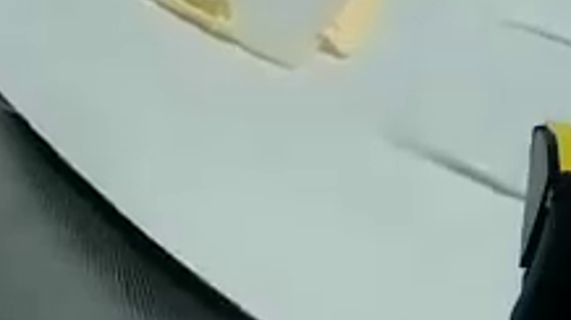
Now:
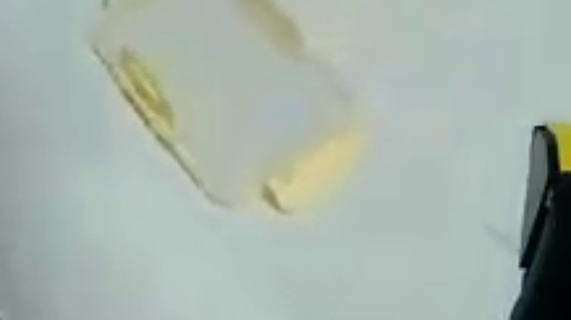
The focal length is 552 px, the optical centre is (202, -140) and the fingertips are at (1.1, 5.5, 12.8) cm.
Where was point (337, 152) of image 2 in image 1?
[362, 0]
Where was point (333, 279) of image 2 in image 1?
[401, 91]
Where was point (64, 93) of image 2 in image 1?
[123, 28]
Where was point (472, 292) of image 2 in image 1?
[516, 69]
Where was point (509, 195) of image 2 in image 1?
out of view
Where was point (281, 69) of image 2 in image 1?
out of view
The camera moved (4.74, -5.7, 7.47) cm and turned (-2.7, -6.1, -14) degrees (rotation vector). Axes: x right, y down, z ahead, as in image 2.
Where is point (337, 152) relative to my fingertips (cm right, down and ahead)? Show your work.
Match in image 1: (362, 0)
Lens distortion: too large to triangulate
Estimated depth ≈ 27.5 cm
Right of the camera ≈ 7.6 cm
Down from the camera ≈ 16.6 cm
From the fingertips = (right, down, depth) - fingertips = (7.6, 16.6, 27.5) - (1.1, 5.5, 12.8) = (6.5, 11.1, 14.7) cm
Between the fingers? no
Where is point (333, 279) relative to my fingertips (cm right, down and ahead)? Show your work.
Match in image 1: (401, 91)
Lens distortion: too large to triangulate
Estimated depth ≈ 20.9 cm
Right of the camera ≈ 6.5 cm
Down from the camera ≈ 20.7 cm
From the fingertips = (right, down, depth) - fingertips = (6.5, 20.7, 20.9) - (1.1, 5.5, 12.8) = (5.4, 15.2, 8.1) cm
Between the fingers? no
